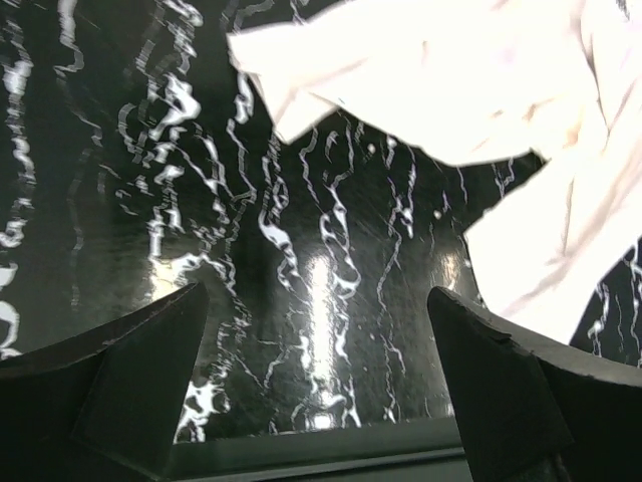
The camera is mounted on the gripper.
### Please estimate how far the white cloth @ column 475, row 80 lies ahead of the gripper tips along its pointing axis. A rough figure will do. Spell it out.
Two hundred seventy-nine millimetres

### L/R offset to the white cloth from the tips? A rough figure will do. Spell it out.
Right: one hundred forty-seven millimetres

